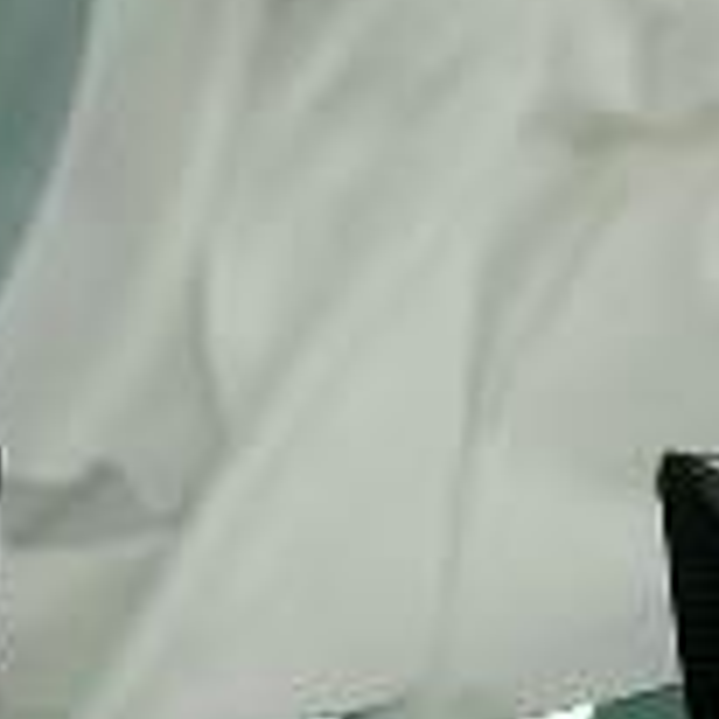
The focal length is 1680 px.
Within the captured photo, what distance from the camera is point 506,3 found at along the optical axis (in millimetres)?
262

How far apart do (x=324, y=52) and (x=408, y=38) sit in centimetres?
1.4

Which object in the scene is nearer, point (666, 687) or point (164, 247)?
point (164, 247)

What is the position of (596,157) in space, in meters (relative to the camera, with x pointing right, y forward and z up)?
(0.041, 0.286, 0.035)

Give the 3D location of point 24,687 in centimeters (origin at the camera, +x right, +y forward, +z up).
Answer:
(-5.5, 28.1, -5.4)

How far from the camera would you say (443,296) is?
0.286 m

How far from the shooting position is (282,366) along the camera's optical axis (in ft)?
0.913

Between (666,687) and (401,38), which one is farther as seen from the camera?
(666,687)

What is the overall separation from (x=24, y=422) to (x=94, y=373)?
0.043ft

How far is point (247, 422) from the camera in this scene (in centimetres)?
28.0

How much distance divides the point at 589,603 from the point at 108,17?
0.540 ft

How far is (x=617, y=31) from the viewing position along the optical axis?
0.902 ft

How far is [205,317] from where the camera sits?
10.50 inches

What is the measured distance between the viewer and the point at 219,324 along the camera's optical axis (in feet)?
0.881

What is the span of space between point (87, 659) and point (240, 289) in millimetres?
69

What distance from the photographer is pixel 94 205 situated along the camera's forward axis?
0.246m

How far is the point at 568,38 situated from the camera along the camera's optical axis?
271 millimetres

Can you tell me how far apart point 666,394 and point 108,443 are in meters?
0.111

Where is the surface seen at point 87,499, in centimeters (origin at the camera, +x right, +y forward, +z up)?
(-4.4, 27.1, -2.2)

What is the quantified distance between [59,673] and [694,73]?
0.486 ft
